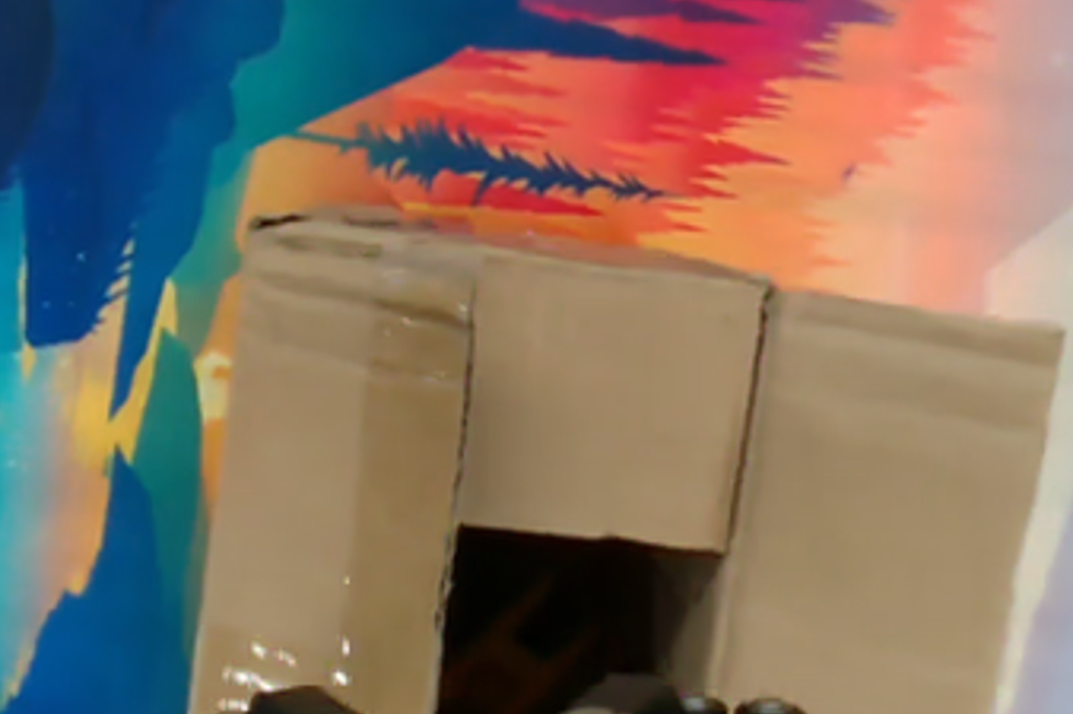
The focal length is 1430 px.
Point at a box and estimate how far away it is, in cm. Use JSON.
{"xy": [585, 398], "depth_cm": 29.2}
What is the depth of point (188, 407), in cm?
43.4
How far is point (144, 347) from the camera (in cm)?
43.2
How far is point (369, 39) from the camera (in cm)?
42.2
